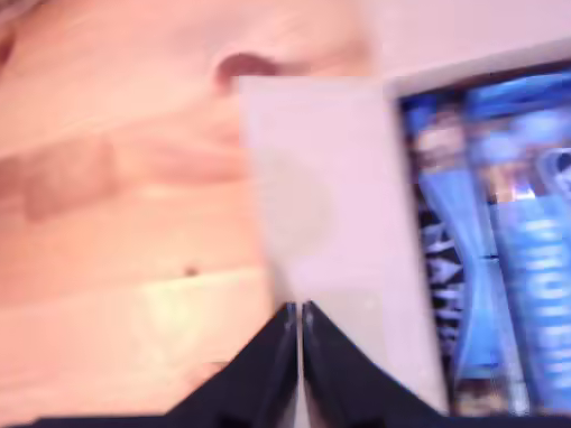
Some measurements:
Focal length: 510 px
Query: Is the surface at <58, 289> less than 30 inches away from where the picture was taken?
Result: yes
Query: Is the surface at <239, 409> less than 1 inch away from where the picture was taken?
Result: no
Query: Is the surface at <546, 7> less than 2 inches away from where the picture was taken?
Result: no
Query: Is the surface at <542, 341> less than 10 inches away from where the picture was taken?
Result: yes
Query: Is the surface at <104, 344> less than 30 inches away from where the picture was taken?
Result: yes
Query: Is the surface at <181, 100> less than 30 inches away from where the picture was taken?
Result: yes
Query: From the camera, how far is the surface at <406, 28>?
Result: ~5.9 inches
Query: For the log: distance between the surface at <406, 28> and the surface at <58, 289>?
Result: ~10.7 inches
